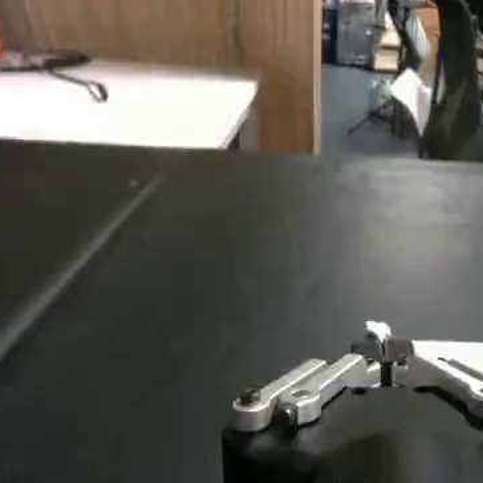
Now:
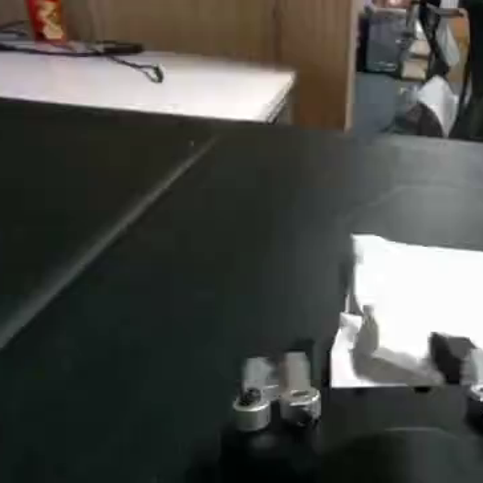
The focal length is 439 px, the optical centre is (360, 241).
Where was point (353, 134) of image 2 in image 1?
[320, 159]
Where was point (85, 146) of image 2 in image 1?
[6, 194]
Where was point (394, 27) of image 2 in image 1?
[363, 18]
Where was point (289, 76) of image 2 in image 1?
[252, 86]
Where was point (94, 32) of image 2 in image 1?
[33, 39]
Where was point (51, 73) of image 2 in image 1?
out of view
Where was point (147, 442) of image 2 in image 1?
out of view
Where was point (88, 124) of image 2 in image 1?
[13, 162]
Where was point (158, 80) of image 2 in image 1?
[103, 99]
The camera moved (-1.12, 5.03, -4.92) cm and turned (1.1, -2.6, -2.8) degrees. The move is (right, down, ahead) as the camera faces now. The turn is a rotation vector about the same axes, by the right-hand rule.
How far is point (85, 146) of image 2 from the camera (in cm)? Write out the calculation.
Same point in image 1: (6, 194)
Lens distortion: small
With the camera's turn undone = (6, 194) rotated by (-1.1, 2.6, 2.8) degrees = (41, 188)
Disparity in x = 41 - 85 = -44 px
Pixels from centre = 41 - 360 = -319 px
Depth = (focal length · move right - pixels from centre · move ahead) / disparity = (439 · (-1.12) - (-319) · (-4.92)) / (-44) = (-491.68 - 1569.48) / (-44) = -2061.16 / (-44) = 46.8 cm
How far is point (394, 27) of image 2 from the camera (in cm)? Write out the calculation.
Same point in image 1: (363, 18)
Lens distortion: small
With the camera's turn undone = (363, 18) rotated by (-1.1, 2.6, 2.8) degrees = (393, 29)
Disparity in y = 29 - 27 = 2 px, too small to triangulate
Estimated depth ≈ 588.5 cm
